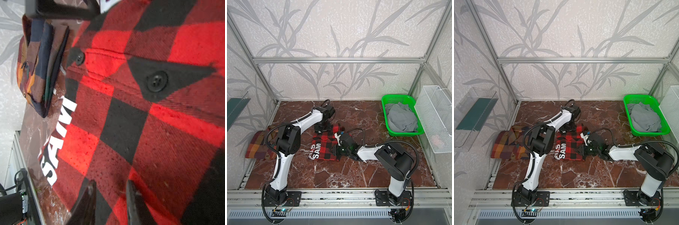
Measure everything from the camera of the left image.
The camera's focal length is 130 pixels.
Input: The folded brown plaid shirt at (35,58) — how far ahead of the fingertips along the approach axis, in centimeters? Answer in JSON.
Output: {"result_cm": 29.3}
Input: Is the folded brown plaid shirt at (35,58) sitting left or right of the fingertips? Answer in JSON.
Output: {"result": "left"}
